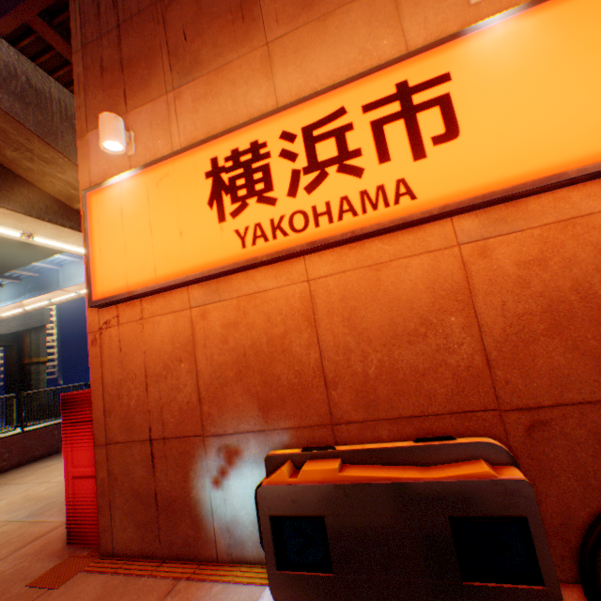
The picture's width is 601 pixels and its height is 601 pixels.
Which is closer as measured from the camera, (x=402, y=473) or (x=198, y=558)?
(x=402, y=473)

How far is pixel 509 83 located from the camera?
8.61 ft

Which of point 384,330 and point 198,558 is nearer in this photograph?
point 384,330

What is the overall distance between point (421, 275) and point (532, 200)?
1.12 m

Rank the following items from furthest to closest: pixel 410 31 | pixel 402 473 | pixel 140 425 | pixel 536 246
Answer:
pixel 140 425, pixel 410 31, pixel 536 246, pixel 402 473

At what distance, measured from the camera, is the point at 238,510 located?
3.23m

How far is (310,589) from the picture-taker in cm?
228

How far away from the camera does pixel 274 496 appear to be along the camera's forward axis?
7.98 ft

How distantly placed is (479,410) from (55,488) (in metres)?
8.49

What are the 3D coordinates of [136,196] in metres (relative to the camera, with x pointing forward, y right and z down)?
(3.87, -2.11, -1.34)

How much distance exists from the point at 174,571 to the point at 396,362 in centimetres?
324

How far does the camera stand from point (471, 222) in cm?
279

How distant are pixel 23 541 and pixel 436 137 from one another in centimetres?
752

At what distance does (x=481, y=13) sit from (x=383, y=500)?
448 cm

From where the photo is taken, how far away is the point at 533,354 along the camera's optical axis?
254 centimetres

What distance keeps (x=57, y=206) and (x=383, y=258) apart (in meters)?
8.81

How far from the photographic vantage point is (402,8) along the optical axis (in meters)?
3.20

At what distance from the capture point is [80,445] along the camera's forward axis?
167 inches

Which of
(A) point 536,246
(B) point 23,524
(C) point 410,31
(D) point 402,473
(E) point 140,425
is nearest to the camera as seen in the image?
(D) point 402,473

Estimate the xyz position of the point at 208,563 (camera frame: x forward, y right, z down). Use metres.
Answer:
(3.23, -0.99, 2.83)

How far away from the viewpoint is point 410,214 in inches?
109

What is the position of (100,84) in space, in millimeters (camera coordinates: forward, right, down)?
(4586, -3060, -3289)

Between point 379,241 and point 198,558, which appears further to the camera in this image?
point 198,558
